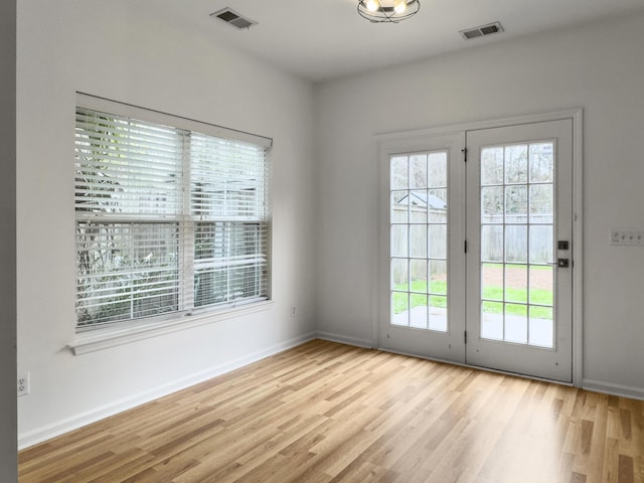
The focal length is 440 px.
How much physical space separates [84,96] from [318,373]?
2.75m

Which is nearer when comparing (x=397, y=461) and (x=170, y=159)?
(x=397, y=461)

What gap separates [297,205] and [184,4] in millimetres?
2156

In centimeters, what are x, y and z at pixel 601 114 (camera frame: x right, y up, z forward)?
(215, 98, 343)

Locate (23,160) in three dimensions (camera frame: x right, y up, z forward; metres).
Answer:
(-1.72, 0.47, 2.57)

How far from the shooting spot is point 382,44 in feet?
12.8

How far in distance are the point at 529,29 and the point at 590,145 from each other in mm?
1052

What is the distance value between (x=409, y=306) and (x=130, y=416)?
2.62 m

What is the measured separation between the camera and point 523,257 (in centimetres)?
376

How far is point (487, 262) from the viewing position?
3.93 m

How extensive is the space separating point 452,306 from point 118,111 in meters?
3.19

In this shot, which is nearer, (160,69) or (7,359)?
(7,359)

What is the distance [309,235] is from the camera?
4895 mm

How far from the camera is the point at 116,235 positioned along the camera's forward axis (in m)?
3.11

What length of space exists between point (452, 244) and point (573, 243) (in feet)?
3.18

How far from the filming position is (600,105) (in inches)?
135

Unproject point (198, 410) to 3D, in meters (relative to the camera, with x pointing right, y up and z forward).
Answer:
(-0.86, -1.17, 3.09)

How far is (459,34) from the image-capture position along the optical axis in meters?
3.67

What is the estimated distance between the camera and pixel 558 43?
3582 millimetres

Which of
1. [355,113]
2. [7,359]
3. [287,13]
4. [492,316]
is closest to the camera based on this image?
[7,359]

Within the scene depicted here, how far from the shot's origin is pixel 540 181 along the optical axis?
3674 mm

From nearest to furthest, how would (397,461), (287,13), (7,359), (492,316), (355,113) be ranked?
1. (7,359)
2. (397,461)
3. (287,13)
4. (492,316)
5. (355,113)

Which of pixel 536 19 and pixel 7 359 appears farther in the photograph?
pixel 536 19
